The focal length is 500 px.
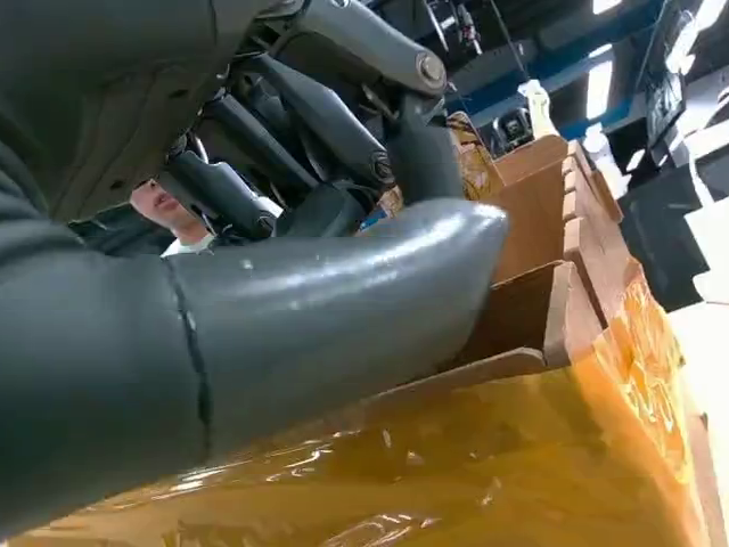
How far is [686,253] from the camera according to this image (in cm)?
117.6

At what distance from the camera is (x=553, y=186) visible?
20.6cm

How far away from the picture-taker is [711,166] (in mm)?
1184

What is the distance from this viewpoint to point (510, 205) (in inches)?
8.41
